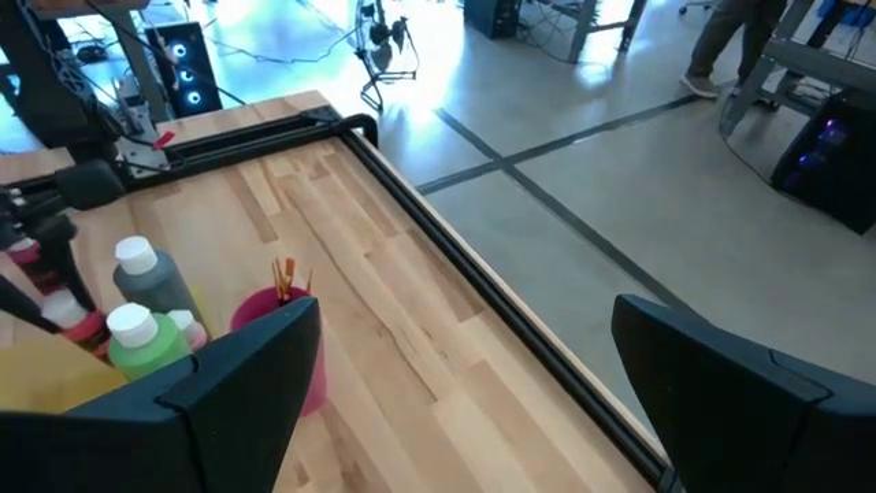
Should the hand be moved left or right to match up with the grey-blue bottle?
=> left
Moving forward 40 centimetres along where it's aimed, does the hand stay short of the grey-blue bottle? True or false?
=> False
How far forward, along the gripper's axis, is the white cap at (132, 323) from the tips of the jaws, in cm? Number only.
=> 18.7
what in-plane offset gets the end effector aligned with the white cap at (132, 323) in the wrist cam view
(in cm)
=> 23.4 to the left and 11.4 down
